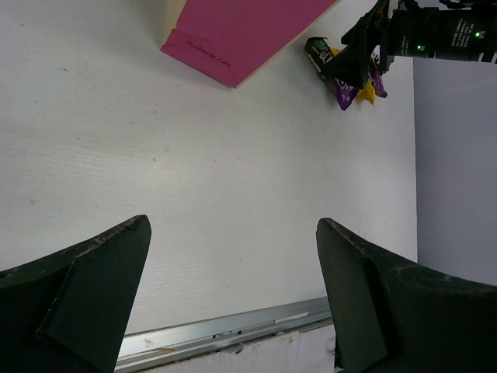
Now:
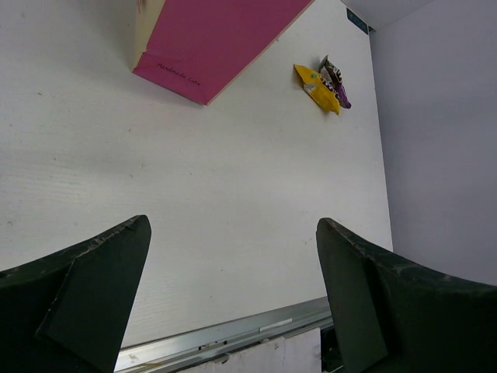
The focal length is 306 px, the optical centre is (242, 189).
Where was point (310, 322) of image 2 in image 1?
[325, 317]
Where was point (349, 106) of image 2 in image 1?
[384, 95]
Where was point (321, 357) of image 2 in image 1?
[335, 353]
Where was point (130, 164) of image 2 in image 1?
[153, 147]
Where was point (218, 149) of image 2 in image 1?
[244, 135]
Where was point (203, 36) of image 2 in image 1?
[238, 14]
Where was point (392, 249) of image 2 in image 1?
[416, 248]
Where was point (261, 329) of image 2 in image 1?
[276, 322]
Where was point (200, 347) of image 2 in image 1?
[215, 336]
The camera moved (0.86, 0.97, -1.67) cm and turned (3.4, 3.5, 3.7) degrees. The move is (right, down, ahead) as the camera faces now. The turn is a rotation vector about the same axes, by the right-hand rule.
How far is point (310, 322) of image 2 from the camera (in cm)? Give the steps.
In image 1: (325, 317)
Lens distortion: small
Without the rotation = (325, 317) rotated by (-3.4, -3.5, -3.7) degrees = (316, 332)
Shift in y = 332 − 322 = 10 px
Pixels from centre = 332 − 189 = 143 px
Depth = (focal length × move down − pixels from centre × move ahead) / shift = (306 × 0.97 − 143 × (-1.67)) / 10 = (296.82 − (-238.81)) / 10 = 535.63 / 10 = 53.6 cm
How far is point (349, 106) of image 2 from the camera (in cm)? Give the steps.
In image 1: (384, 95)
Lens distortion: small
Without the rotation = (384, 95) rotated by (-3.4, -3.5, -3.7) degrees = (354, 109)
Shift in x = 354 − 349 = 5 px, too small to triangulate
Estimated depth ≈ 65.0 cm
